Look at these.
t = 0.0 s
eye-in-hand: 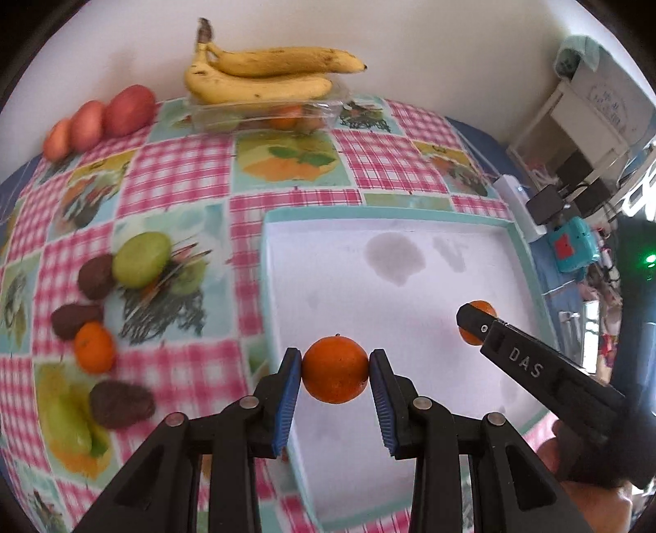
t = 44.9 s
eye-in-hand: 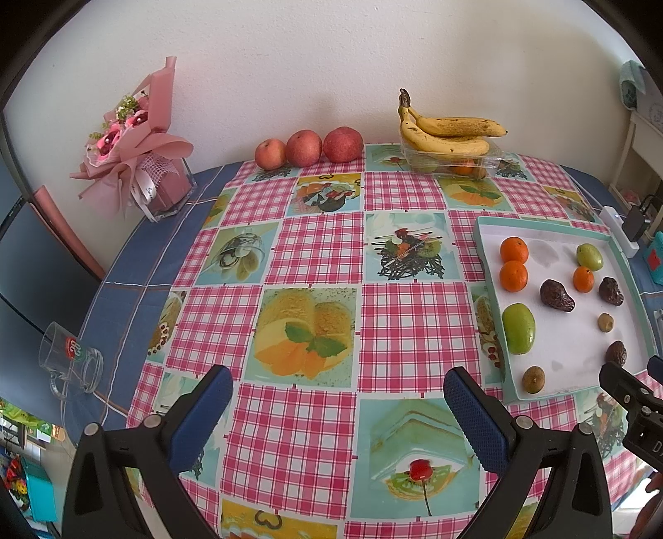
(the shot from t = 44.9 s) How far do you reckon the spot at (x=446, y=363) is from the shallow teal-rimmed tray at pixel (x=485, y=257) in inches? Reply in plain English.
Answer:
The actual distance between the spot at (x=446, y=363) and the shallow teal-rimmed tray at pixel (x=485, y=257) is close to 4.7 inches.
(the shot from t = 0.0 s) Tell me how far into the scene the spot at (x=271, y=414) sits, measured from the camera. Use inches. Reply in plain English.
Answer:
As far as I can tell, the spot at (x=271, y=414) is 2.7 inches from the camera.
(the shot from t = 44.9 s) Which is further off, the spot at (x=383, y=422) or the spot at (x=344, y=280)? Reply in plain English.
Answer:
Of the two, the spot at (x=383, y=422) and the spot at (x=344, y=280), the farther is the spot at (x=344, y=280).
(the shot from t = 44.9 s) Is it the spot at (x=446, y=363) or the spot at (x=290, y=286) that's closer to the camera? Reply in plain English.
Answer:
Weighing the spot at (x=446, y=363) against the spot at (x=290, y=286) for camera distance, the nearer is the spot at (x=446, y=363).
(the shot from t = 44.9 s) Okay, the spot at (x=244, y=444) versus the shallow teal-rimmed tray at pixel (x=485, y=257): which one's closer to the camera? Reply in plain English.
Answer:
Measured from the camera, the closer of the spot at (x=244, y=444) and the shallow teal-rimmed tray at pixel (x=485, y=257) is the spot at (x=244, y=444).
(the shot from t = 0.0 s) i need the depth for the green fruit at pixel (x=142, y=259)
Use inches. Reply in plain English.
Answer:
From the lens, the green fruit at pixel (x=142, y=259) is about 5.2 inches away.
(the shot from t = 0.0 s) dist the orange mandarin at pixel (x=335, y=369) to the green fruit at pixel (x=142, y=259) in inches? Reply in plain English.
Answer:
Straight-line distance, the orange mandarin at pixel (x=335, y=369) to the green fruit at pixel (x=142, y=259): 5.5 inches.
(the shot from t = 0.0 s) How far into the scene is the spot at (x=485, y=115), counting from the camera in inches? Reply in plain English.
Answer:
Along the camera's viewing axis, the spot at (x=485, y=115) is 14.2 inches out.
